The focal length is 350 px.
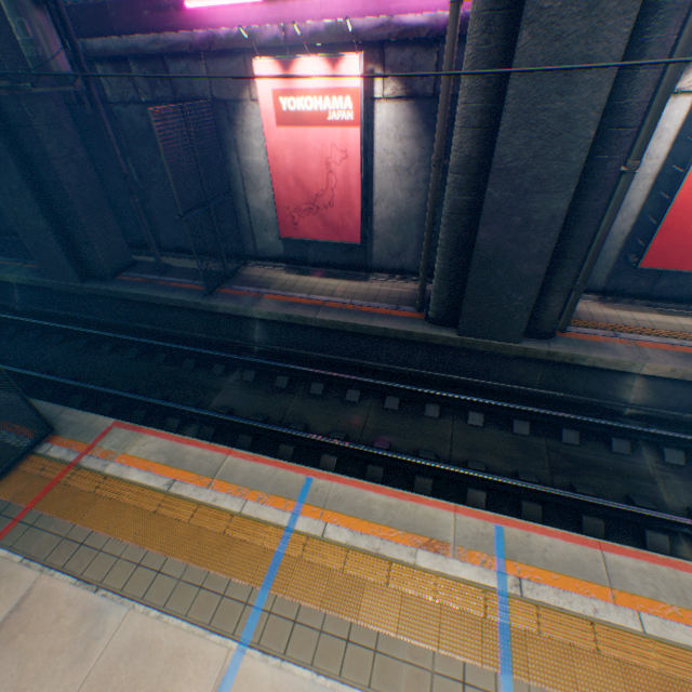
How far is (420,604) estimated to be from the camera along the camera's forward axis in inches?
176

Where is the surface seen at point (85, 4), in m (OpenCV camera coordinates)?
(-7.06, -9.27, 9.40)

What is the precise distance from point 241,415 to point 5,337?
9.52m

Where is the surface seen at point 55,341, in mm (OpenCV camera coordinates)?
(-9479, -159, 11297)

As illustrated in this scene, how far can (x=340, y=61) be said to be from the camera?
7.80 m

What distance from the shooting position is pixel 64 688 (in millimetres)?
3949

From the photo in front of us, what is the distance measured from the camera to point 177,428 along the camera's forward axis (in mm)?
8352

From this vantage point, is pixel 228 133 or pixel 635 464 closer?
pixel 635 464

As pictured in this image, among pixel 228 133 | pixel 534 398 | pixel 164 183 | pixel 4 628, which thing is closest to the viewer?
pixel 4 628

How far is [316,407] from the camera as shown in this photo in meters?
8.80

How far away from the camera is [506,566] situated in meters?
4.80

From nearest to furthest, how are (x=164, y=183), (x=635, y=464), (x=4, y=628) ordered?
(x=4, y=628), (x=635, y=464), (x=164, y=183)

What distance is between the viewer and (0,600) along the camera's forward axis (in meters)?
4.64

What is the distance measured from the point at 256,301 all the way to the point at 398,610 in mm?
8497

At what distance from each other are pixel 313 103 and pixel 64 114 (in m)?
7.41

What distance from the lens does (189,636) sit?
428 cm

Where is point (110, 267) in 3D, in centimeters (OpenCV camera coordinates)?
(-813, -271, 1196)

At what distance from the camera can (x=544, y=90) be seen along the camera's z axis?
5629mm

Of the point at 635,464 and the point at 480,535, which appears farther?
the point at 635,464

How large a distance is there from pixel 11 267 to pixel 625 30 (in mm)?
18640

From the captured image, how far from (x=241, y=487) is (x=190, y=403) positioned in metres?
3.79

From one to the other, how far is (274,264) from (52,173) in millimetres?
6649

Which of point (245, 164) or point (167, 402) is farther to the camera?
point (245, 164)
